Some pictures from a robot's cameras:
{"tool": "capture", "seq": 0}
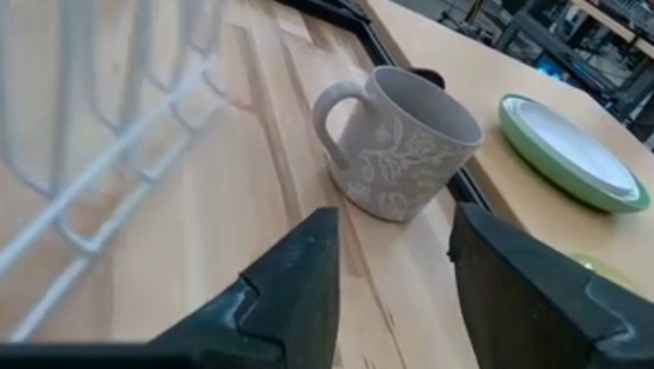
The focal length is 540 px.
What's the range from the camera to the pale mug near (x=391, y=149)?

About 402 mm.

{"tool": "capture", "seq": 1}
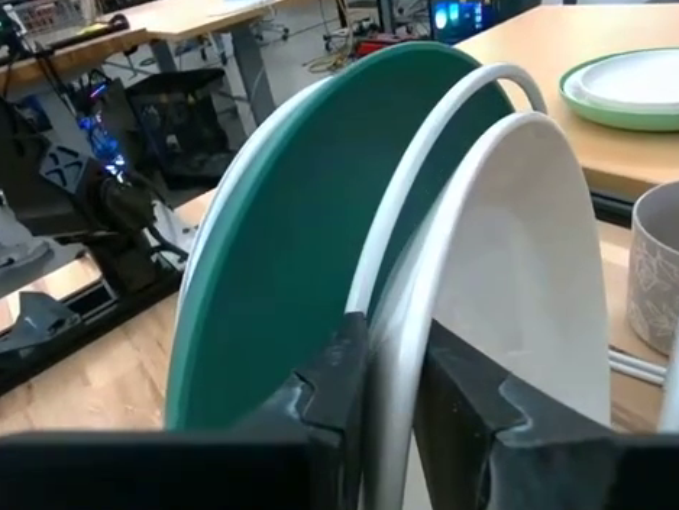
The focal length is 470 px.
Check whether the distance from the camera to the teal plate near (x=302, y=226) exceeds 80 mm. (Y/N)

Y.

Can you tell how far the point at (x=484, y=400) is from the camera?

About 64 mm.

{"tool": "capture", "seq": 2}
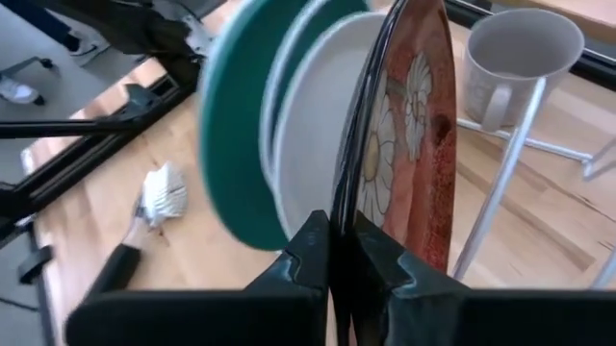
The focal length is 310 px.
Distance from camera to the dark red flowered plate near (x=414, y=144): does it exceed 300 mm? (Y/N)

N.

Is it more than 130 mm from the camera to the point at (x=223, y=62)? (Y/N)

Y.

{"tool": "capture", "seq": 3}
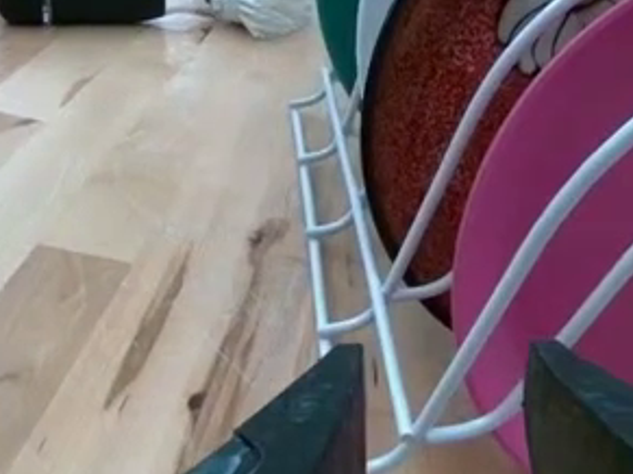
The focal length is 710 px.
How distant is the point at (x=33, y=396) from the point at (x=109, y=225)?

About 108 mm.

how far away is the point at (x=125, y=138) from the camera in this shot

About 415 mm.

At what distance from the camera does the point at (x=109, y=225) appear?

About 349 mm.

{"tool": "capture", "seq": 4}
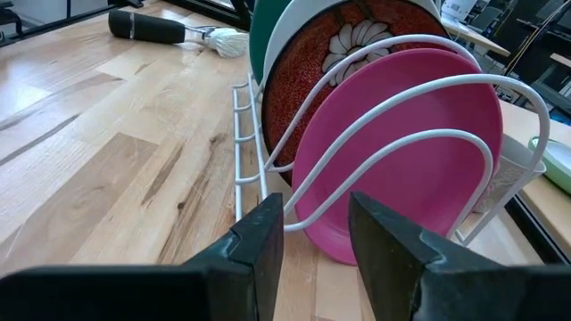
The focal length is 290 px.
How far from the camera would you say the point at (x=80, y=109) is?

About 311 mm.

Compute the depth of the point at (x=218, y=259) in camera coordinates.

About 60 mm.

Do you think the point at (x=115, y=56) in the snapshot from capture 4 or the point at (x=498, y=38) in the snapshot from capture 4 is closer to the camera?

The point at (x=115, y=56) in the snapshot from capture 4.

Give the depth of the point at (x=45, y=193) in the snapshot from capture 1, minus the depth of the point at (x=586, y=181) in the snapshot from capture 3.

221 mm.

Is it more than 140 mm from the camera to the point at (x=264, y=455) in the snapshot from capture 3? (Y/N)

N.

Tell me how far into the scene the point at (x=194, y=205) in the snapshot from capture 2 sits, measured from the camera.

About 464 mm.

